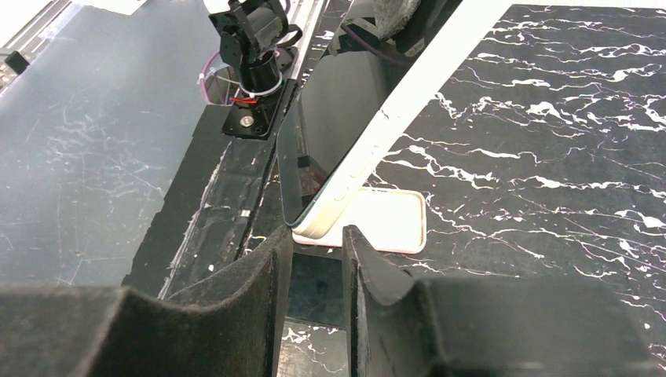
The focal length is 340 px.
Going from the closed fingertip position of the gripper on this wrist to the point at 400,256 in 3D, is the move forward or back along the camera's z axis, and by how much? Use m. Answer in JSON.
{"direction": "forward", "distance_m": 0.225}

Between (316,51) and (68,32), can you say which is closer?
(316,51)

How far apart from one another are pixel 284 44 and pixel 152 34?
27.9 centimetres

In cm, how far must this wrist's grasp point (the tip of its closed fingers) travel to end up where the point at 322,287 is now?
22.3

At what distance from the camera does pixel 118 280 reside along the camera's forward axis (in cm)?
38.1

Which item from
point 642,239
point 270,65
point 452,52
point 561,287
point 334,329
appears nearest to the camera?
point 561,287

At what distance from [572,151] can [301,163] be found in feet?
1.411

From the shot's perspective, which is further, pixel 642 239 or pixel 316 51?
pixel 316 51

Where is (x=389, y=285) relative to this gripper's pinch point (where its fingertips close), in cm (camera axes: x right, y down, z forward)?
(2.1, 0.4, -7.0)

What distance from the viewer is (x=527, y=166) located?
1.391ft

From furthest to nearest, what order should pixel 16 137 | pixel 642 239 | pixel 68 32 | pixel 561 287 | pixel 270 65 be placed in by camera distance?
pixel 68 32 > pixel 16 137 > pixel 270 65 > pixel 642 239 > pixel 561 287

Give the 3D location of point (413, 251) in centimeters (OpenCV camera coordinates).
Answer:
(8.7, 6.5, 37.2)

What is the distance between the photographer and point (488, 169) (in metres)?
0.425

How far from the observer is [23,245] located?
16.38 inches

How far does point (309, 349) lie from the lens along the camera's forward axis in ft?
1.088

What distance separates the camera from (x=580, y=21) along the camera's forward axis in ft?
1.851

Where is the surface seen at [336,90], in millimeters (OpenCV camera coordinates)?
(1, -40, 134)

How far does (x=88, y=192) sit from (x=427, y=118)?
47.2 centimetres

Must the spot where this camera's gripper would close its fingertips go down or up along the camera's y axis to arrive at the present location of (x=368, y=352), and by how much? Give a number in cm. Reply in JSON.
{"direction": "down", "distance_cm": 1.8}

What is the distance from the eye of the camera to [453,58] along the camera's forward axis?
0.304ft

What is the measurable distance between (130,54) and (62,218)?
1.086 ft

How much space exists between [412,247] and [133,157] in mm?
399

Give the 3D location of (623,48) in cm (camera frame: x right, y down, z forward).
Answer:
(45.0, -22.3, 52.3)

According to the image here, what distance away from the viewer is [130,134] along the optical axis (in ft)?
1.645

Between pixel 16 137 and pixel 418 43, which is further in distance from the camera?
pixel 16 137

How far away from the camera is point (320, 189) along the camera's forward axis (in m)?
0.128

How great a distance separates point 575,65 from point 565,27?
3.80 inches
